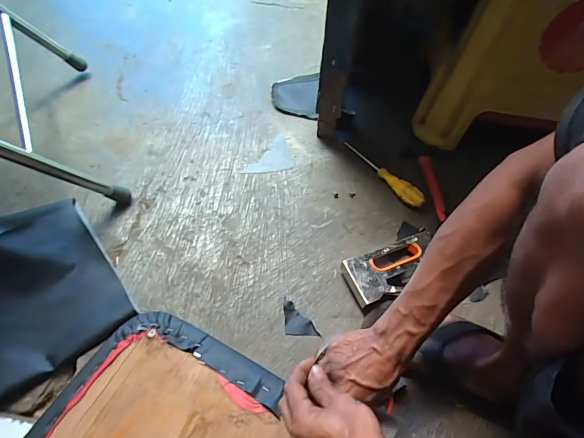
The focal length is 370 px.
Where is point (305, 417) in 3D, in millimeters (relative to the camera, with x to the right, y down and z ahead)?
(13, 193, 364)

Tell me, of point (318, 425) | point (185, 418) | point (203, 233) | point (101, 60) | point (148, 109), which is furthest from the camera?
point (101, 60)

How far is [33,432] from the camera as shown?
46.9 centimetres

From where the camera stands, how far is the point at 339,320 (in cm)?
59.1

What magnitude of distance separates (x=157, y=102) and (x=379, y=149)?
1.590 feet

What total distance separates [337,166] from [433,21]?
0.583 metres

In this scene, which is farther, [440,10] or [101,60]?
[440,10]

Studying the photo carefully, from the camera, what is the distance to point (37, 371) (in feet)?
1.693

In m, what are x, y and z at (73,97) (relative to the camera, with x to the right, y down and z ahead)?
(-0.470, -0.262, 0.804)

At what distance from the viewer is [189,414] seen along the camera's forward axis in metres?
0.479

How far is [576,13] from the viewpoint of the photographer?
56.2 cm

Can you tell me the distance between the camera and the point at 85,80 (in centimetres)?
83.6

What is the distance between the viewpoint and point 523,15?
1.991 ft

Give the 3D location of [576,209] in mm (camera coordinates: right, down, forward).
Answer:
(167, -5, 220)

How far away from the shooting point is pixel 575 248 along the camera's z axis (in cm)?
23.4

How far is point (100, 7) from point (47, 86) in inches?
12.74

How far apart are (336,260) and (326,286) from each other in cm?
5.0

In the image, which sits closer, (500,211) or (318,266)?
(500,211)

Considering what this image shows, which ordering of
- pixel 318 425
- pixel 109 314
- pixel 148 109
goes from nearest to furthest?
pixel 318 425, pixel 109 314, pixel 148 109

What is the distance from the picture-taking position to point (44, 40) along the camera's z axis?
0.750 metres

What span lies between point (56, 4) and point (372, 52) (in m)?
0.831

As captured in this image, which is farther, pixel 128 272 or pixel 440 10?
pixel 440 10

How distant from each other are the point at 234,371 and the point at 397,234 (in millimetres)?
362
